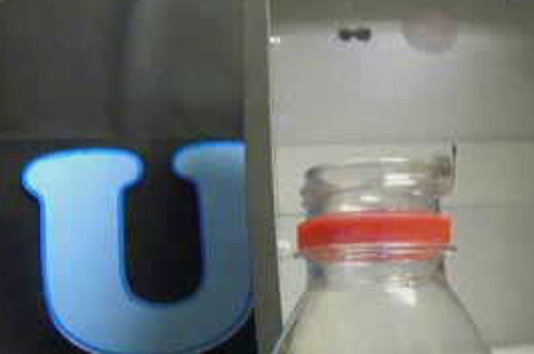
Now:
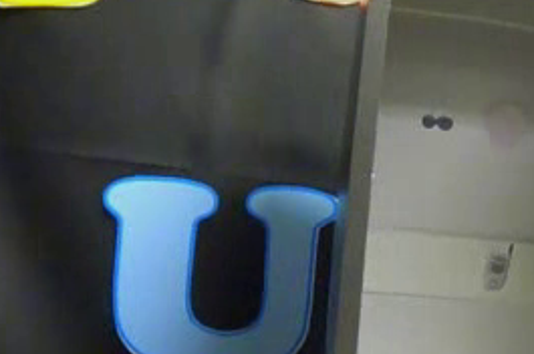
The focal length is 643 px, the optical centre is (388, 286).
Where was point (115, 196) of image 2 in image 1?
[35, 176]
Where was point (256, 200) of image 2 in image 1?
[182, 160]
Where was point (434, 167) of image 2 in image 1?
[356, 79]
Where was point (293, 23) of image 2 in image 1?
out of view
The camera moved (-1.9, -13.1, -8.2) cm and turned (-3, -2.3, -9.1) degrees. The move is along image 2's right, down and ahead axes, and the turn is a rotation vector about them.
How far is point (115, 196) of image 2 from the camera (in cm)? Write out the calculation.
Same point in image 1: (35, 176)
Lens distortion: too large to triangulate
Depth by eye ≈ 82.4 cm
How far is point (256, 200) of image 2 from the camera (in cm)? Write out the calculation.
Same point in image 1: (182, 160)
Lens distortion: too large to triangulate
Depth by eye ≈ 86.6 cm
